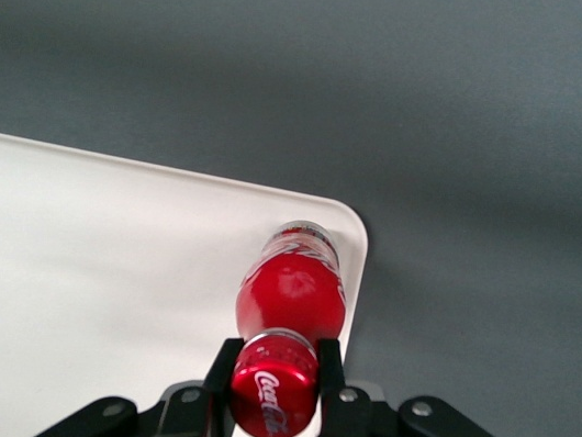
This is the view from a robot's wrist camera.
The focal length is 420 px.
From the viewpoint of this photo, the cap located at [273, 384] is 12.4 cm away.
From the viewpoint of this photo, the bottle located at [288, 289] is 17.5 cm away.
From the viewpoint of this photo, the spot at [512, 318] is 31.9 cm away.
From the viewpoint of this photo, the spot at [546, 101] is 31.6 cm away.
From the viewpoint of this photo, the spot at [317, 135] is 33.1 cm away.
